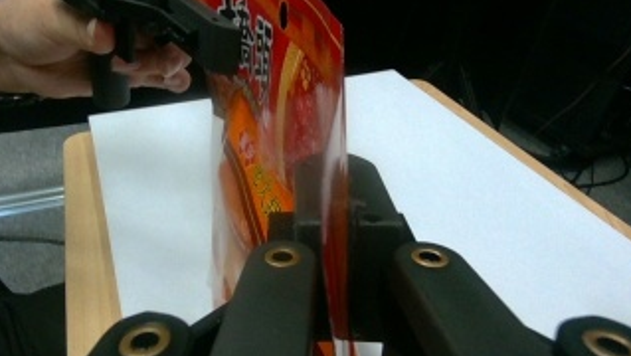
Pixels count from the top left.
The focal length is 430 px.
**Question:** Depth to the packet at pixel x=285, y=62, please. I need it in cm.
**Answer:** Around 13.1 cm.

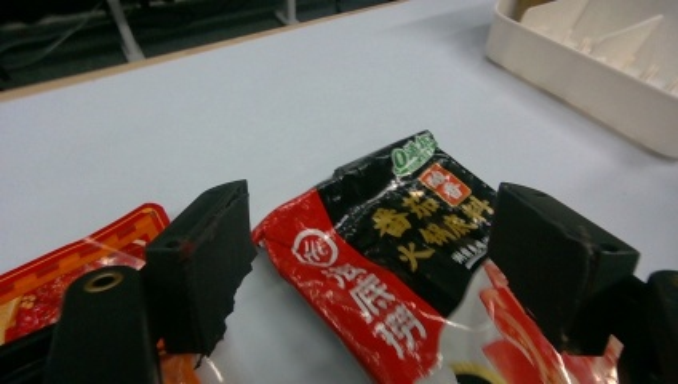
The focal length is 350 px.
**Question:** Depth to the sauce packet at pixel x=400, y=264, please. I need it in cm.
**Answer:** Around 18.4 cm.

